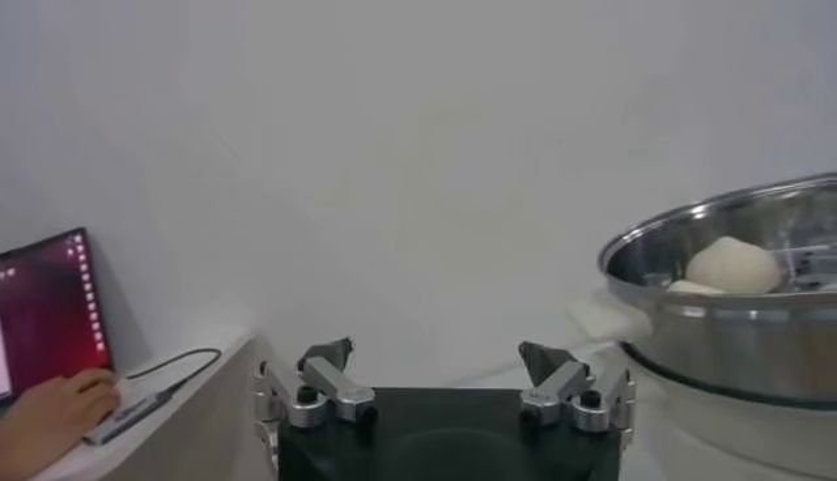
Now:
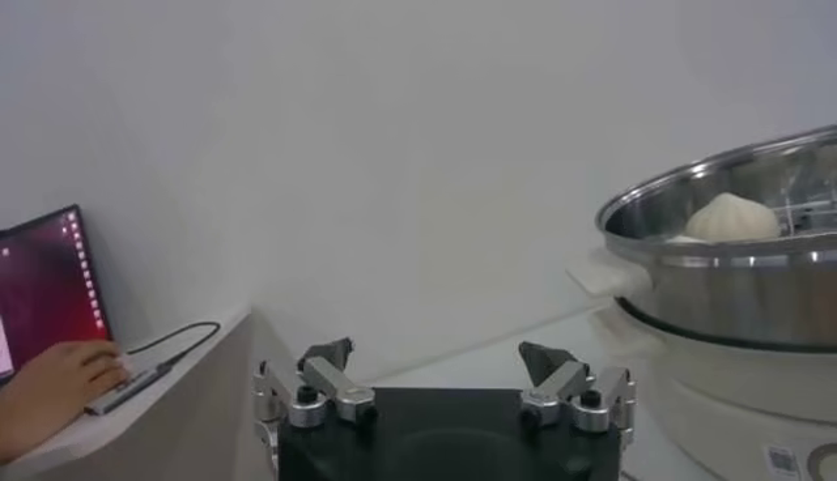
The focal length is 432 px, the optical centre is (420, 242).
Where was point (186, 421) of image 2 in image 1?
[182, 446]
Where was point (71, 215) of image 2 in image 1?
[77, 237]
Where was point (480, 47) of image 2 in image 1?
[485, 83]
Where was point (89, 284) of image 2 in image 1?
[92, 306]
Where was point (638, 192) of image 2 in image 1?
[639, 232]
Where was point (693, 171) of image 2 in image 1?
[693, 212]
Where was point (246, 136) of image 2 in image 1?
[253, 164]
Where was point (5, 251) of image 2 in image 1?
[10, 272]
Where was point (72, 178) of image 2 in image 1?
[80, 201]
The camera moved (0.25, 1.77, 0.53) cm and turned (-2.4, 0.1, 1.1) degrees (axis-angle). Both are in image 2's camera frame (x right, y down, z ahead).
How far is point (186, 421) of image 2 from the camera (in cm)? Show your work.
Match in image 1: (182, 446)
Lens distortion: small
With the camera's turn undone = (182, 446) rotated by (2.4, -0.1, -1.1) degrees = (189, 429)
Disparity in y = 429 - 421 = 8 px, too small to triangulate
Estimated depth ≈ 77.2 cm
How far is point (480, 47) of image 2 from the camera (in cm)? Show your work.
Match in image 1: (485, 83)
Lens distortion: small
With the camera's turn undone = (485, 83) rotated by (2.4, -0.1, -1.1) degrees = (482, 61)
Disparity in y = 61 - 47 = 14 px
Pixels from centre = 61 - 242 = -181 px
Depth = (focal length × move down - pixels from centre × move ahead) / disparity = (432 × 1.77 - (-181) × 0.53) / 14 = (764.64 - (-95.93)) / 14 = 860.57 / 14 = 61.5 cm
